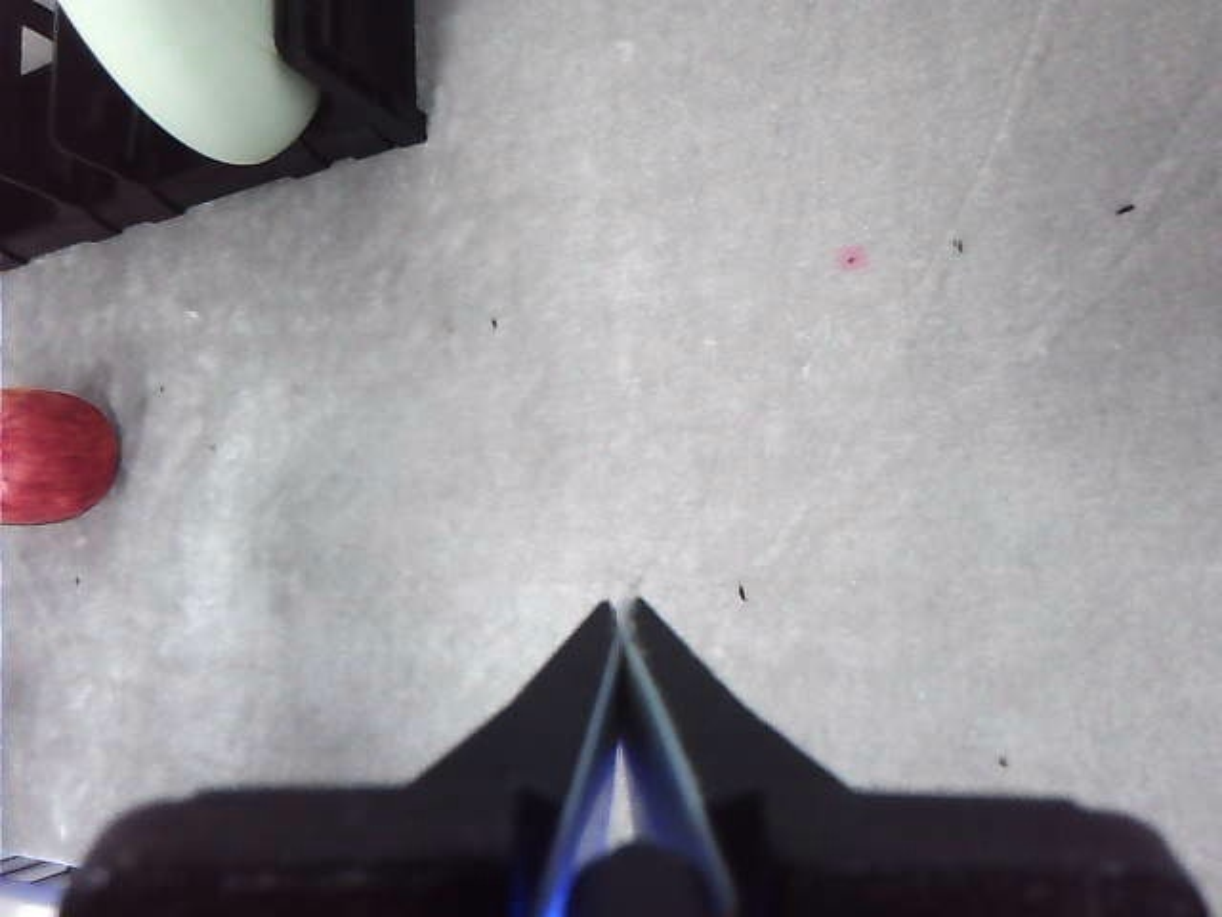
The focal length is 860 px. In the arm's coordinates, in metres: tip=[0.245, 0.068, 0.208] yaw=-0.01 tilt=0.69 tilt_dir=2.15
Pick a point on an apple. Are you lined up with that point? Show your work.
Apple: at (52, 453)
Going straight down, the gripper lands at: (851, 625)
Error right in the picture ≈ -0.387 m
Error up in the picture ≈ 0.082 m
Picture right, in the arm's axes = (cos(yaw), sin(yaw)) = (cos(-0.01), sin(-0.01)) = (1.000, -0.010)
Picture up, in the arm's axes = (-sin(yaw), cos(yaw)) = (0.010, 1.000)
Move = error right × picture right + error up × picture up = -0.387 × (1.000, -0.010) + 0.082 × (0.010, 1.000) = (-0.386, 0.086) m
Goal = tip + move = (0.245, 0.068) + (-0.386, 0.086) = (-0.141, 0.154) m
Length of the move = √((-0.386)² + 0.086²) = 0.395 m
Lined up (within 0.02 m)? 0.395 ≥ 0.02, so no
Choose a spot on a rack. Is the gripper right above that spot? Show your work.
Rack: at (354, 75)
Going straight down, the gripper lands at: (851, 625)
Error right in the picture ≈ -0.192 m
Error up in the picture ≈ 0.233 m
Picture right, in the arm's axes = (cos(yaw), sin(yaw)) = (cos(-0.01), sin(-0.01)) = (1.000, -0.010)
Picture up, in the arm's axes = (-sin(yaw), cos(yaw)) = (0.010, 1.000)
Move = error right × picture right + error up × picture up = -0.192 × (1.000, -0.010) + 0.233 × (0.010, 1.000) = (-0.190, 0.235) m
Goal = tip + move = (0.245, 0.068) + (-0.190, 0.235) = (0.055, 0.303) m
Length of the move = √((-0.190)² + 0.235²) = 0.302 m
Lined up (within 0.02 m)? 0.302 ≥ 0.02, so no
